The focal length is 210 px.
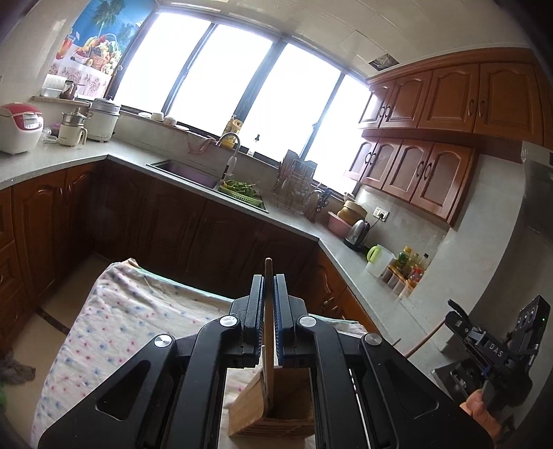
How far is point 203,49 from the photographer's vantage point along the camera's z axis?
1388 millimetres

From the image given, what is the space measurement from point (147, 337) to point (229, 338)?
0.344 m

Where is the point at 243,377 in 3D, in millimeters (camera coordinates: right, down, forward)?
(-41, 280, 323)

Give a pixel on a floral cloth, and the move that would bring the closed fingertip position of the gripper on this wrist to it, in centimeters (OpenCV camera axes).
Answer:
[131, 311], offset (-26.5, 13.2, 20.6)

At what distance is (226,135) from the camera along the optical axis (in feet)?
4.713

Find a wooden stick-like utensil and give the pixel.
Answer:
(269, 272)

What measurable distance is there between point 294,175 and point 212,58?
4.406 ft

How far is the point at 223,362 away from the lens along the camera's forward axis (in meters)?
0.068

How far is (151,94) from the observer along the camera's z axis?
1.469m

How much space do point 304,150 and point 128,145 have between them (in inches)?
59.47

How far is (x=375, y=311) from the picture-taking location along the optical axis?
685 mm

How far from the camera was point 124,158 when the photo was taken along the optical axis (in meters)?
1.021

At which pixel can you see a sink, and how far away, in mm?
(194, 172), 1493 mm

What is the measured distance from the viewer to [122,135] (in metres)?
1.403

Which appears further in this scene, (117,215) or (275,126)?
(275,126)

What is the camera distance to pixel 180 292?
45.7cm

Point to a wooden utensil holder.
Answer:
(255, 411)

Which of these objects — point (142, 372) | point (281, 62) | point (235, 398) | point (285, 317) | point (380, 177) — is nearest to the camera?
point (142, 372)

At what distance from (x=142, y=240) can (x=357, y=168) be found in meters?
1.723

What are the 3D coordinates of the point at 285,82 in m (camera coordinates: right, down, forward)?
(0.174, -1.305, 1.600)

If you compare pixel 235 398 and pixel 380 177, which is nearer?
pixel 235 398
